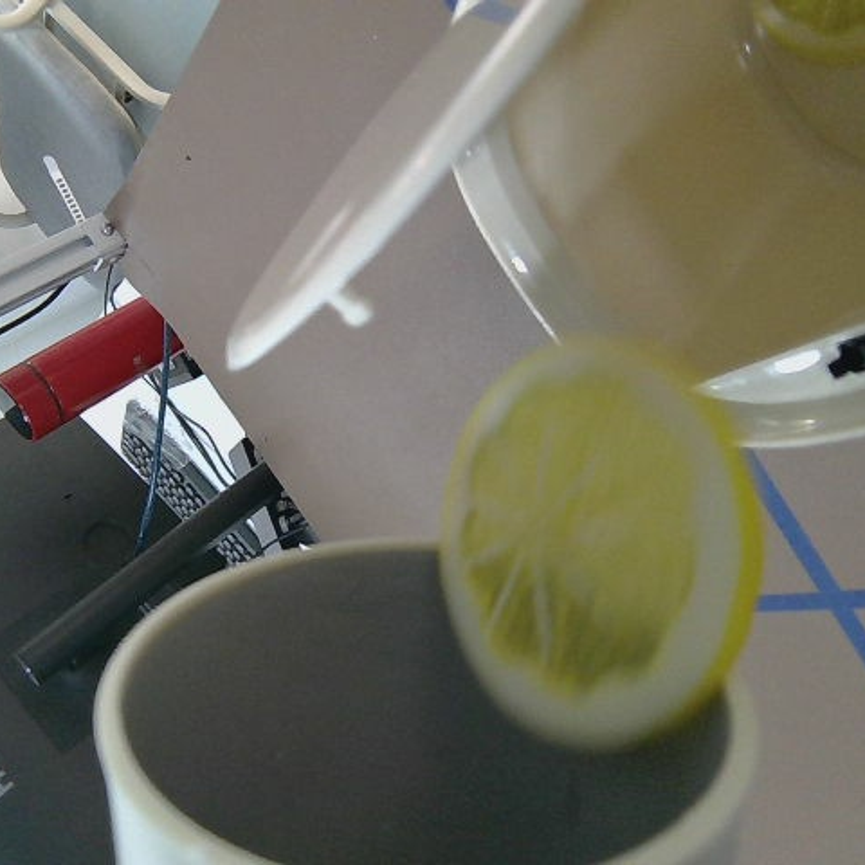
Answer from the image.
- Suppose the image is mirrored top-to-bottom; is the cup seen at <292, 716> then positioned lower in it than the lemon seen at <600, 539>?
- No
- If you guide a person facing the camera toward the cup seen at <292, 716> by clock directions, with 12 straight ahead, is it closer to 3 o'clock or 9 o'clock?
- 3 o'clock
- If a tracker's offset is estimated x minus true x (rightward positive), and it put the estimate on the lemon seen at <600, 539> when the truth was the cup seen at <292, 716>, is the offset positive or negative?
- Positive
